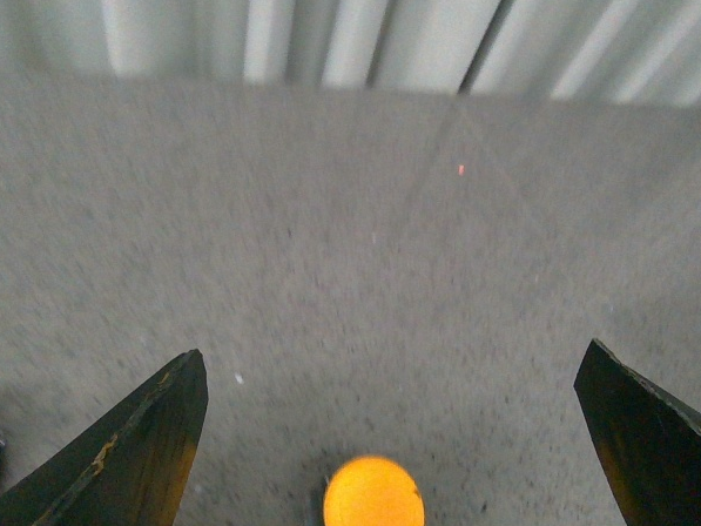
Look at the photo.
depth difference (the spot at pixel (525, 49) farther than the spot at pixel (661, 261)) - 8.1 centimeters.
depth to the spot at pixel (95, 54) - 39.8 centimeters.
extra camera distance the spot at pixel (513, 141) compared to the spot at pixel (312, 155) - 9.7 centimeters.
depth at the spot at pixel (504, 160) - 47.4 centimeters.
